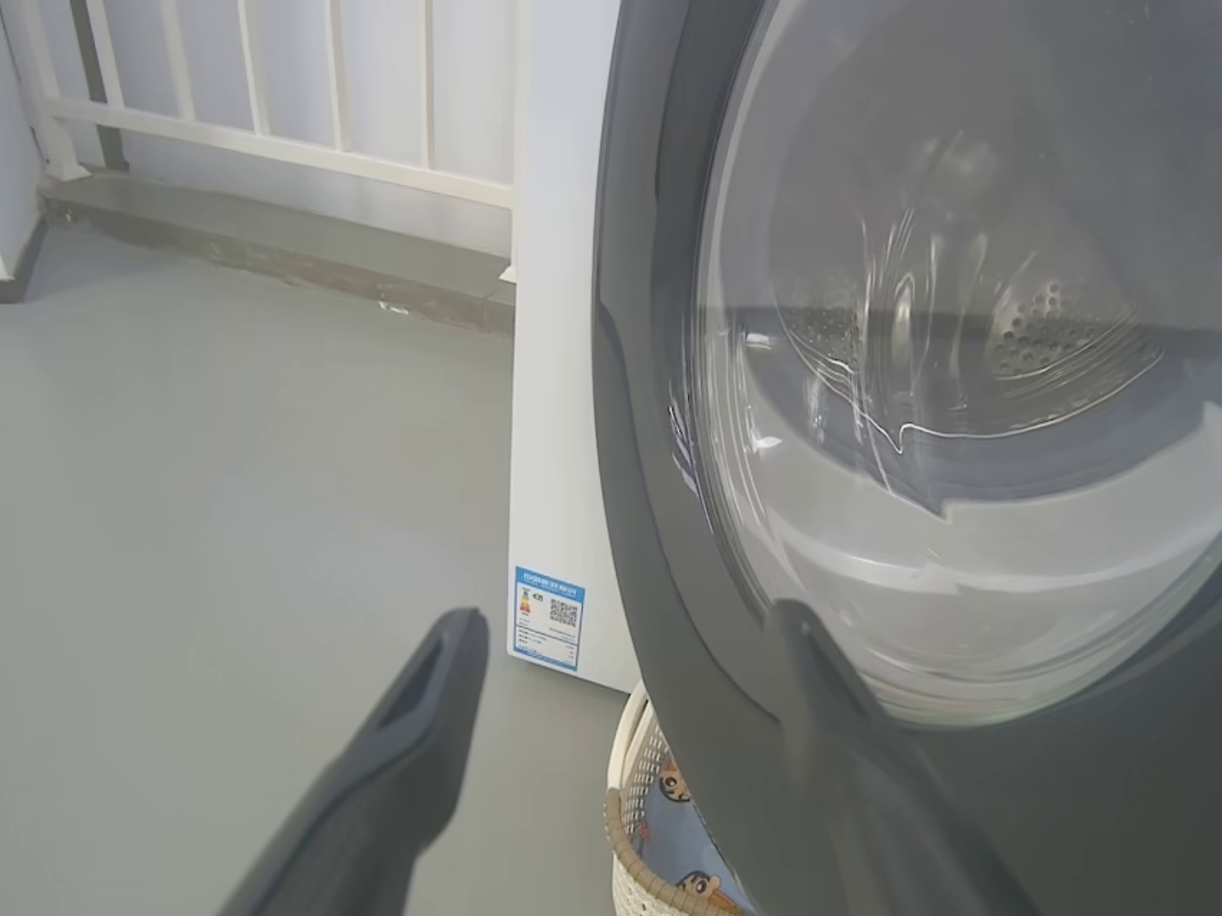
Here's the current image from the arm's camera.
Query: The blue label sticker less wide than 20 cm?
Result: Yes.
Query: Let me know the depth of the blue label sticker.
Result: ~63 cm.
